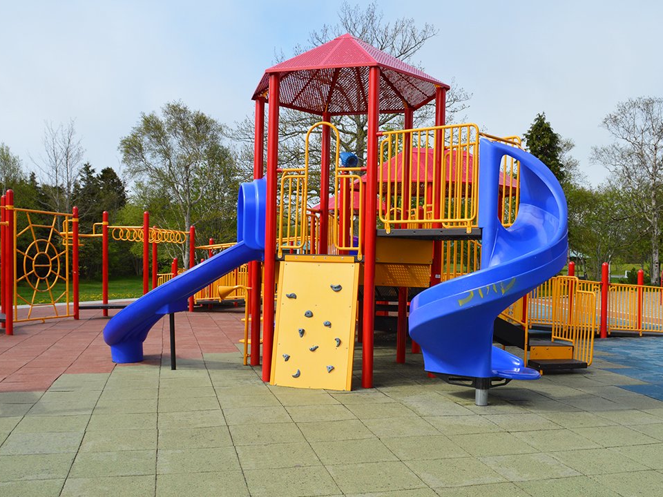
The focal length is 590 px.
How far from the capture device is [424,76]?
8194 millimetres

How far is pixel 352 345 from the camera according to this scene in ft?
23.5

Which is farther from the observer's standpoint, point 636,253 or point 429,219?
point 636,253

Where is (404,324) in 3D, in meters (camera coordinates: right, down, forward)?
(1.10, 1.14, 8.93)

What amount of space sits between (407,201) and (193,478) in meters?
4.59

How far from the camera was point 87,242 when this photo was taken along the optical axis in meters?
40.7

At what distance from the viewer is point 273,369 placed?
24.1ft

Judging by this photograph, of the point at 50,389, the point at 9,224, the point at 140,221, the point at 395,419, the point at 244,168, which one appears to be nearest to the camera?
the point at 395,419

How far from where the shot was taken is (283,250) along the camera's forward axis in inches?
353

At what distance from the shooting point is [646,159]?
34294 mm

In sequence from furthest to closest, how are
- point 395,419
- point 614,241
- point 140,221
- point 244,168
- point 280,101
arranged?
point 140,221 > point 614,241 > point 244,168 > point 280,101 > point 395,419

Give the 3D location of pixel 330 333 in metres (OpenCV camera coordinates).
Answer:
(-0.01, 1.02, 7.15)

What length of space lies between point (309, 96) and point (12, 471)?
23.5 ft

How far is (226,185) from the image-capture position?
3396 centimetres

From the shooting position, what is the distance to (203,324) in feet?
46.6

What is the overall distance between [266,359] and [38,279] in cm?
924

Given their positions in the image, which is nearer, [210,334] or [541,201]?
[541,201]

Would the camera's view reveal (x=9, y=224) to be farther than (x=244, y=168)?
No

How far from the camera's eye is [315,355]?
7168 millimetres

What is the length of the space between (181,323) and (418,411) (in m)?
9.50

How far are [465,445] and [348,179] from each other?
4139 millimetres

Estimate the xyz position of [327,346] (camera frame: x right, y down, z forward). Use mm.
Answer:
(-44, 1188, 7160)

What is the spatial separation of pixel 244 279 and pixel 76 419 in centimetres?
1266
